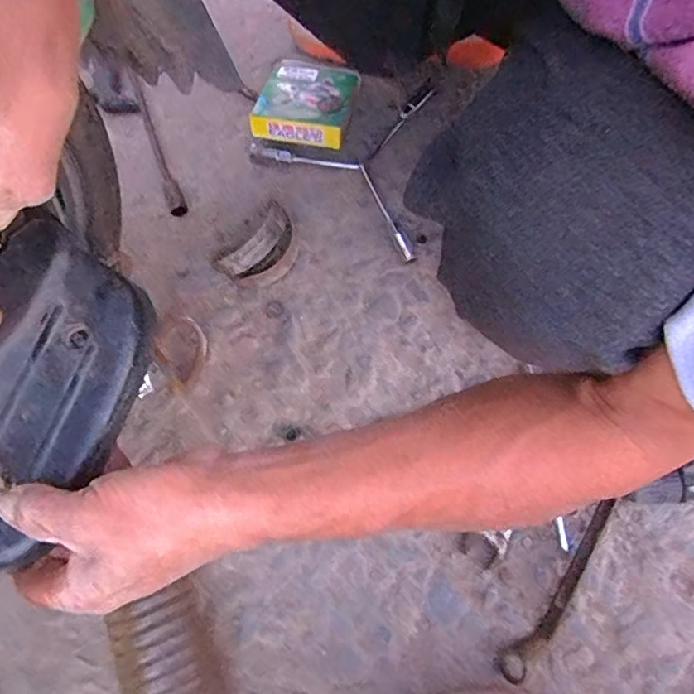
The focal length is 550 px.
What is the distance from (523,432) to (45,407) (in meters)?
0.27

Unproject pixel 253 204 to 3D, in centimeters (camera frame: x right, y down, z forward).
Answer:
(-11.3, -17.1, 65.5)

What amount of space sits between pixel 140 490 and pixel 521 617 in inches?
15.88

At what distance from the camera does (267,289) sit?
0.61m

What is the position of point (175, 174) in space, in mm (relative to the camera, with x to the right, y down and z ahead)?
(-209, -211, 667)

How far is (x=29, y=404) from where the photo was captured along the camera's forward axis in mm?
304

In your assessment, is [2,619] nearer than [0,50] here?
No

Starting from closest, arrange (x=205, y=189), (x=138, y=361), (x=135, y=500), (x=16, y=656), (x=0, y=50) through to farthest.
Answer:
(x=0, y=50), (x=135, y=500), (x=138, y=361), (x=16, y=656), (x=205, y=189)

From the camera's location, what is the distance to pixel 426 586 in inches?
20.53

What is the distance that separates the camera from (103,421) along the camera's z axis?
0.31 metres

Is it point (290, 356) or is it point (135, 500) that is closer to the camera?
point (135, 500)

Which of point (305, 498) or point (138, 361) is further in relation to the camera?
point (138, 361)

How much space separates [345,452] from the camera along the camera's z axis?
305 mm

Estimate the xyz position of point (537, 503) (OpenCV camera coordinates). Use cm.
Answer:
(10.7, 8.8, 30.5)

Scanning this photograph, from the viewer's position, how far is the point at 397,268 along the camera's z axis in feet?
2.05

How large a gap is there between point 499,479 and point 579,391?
72 mm

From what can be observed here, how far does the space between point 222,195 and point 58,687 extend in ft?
1.75

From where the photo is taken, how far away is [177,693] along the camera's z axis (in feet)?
1.43

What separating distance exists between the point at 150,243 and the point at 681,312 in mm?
553

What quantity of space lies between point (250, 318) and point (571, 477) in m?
0.40

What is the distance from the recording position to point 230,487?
277mm

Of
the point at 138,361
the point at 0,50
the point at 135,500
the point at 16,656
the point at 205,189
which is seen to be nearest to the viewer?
the point at 0,50

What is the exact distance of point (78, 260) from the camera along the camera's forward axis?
0.33 metres
